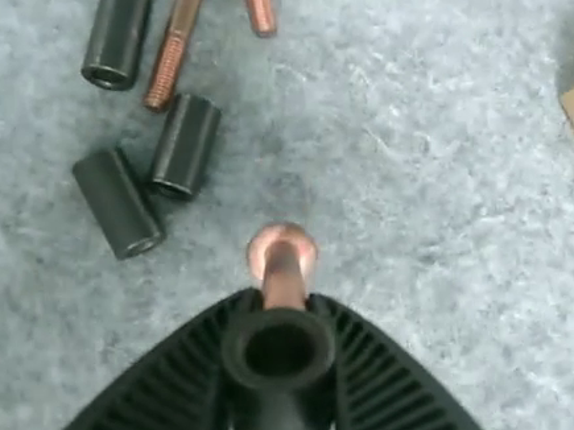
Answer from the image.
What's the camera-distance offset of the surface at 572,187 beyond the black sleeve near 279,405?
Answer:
0.152 m
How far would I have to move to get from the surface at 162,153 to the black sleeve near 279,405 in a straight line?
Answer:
0.125 m
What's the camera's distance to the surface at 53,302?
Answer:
0.196 m
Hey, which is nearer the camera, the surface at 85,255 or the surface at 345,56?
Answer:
the surface at 85,255
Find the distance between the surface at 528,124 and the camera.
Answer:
0.251 m
